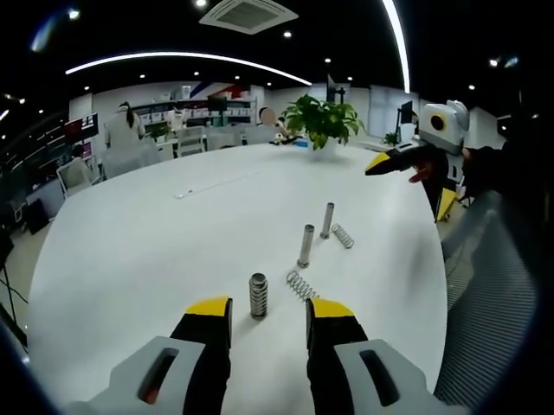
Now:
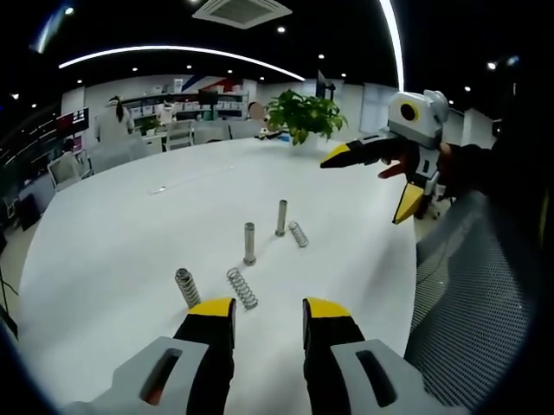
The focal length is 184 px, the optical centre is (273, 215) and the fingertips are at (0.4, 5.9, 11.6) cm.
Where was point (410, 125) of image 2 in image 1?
[439, 134]
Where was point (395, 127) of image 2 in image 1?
[425, 136]
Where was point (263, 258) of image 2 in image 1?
[314, 260]
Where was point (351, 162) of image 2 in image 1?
[390, 169]
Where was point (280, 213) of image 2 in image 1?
[327, 216]
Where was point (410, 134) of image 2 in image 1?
[438, 142]
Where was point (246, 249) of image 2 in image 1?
[302, 251]
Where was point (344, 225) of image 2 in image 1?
[379, 226]
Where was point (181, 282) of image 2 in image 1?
[255, 288]
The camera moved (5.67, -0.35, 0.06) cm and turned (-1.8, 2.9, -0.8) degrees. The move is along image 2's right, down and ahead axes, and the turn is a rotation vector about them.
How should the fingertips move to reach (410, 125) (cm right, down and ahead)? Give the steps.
Same point in image 1: (439, 134)
Lens distortion: too large to triangulate
Depth: about 16.6 cm
Right of the camera: about 17.7 cm
Down from the camera: about -11.5 cm
From the fingertips = (right, down, depth) - fingertips = (17.7, -11.5, 16.6) - (0.4, 5.9, 11.6) = (17.3, -17.4, 5.0) cm
Would the fingertips close on that exact spot? no
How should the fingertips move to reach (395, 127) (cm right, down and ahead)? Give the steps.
Same point in image 1: (425, 136)
Lens distortion: too large to triangulate
Depth: about 19.7 cm
Right of the camera: about 17.3 cm
Down from the camera: about -12.5 cm
From the fingertips = (right, down, depth) - fingertips = (17.3, -12.5, 19.7) - (0.4, 5.9, 11.6) = (16.9, -18.4, 8.1) cm
Would the fingertips close on that exact spot? no
